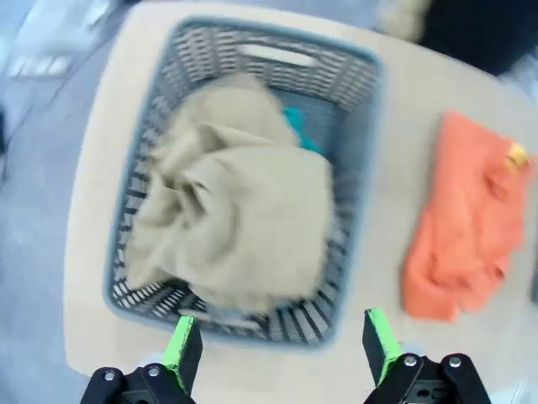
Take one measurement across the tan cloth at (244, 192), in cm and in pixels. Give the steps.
Actual size: about 16.4 cm
Edge pixels: (149, 172), (330, 210)
Size in the image = sqrt((330 - 149)^2 + (210 - 172)^2) = 185 px
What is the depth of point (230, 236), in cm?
22.4
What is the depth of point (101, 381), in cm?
7.9
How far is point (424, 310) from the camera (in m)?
0.371
